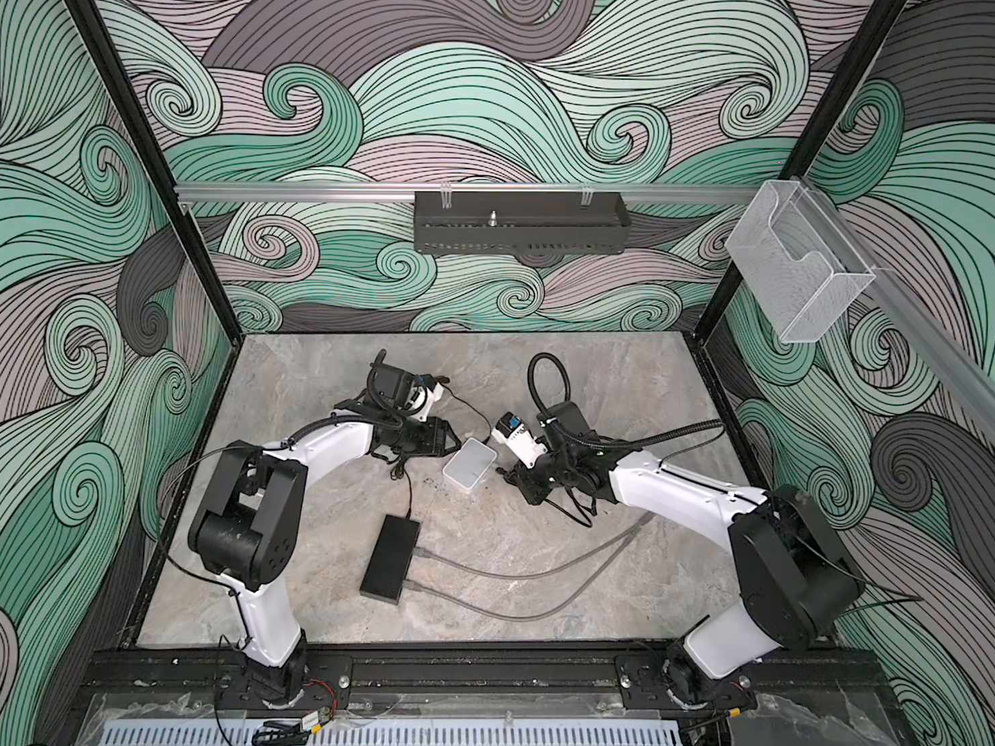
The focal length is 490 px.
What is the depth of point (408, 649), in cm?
79.6
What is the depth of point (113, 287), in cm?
83.3
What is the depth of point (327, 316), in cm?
124.8
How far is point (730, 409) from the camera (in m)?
1.17
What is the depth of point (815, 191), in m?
0.90
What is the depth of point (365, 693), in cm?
74.2
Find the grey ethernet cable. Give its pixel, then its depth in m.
(423, 552), 0.871 m
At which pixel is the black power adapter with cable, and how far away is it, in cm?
(397, 472), 98.4 cm
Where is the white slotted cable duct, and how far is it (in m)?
(115, 735), 0.704 m
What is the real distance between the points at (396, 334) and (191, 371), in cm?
48.3
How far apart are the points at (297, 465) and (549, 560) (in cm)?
55.5
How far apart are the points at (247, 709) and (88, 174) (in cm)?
86.2
